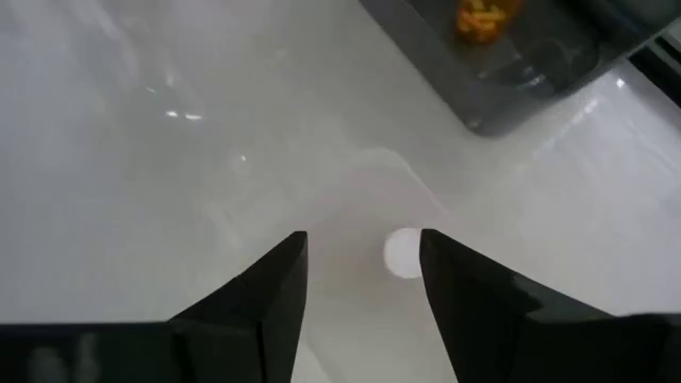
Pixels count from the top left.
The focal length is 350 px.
(1) Operator check: the white-capped bottle left or right of TCP? Reply in plain English.
Solution: I'm going with right.
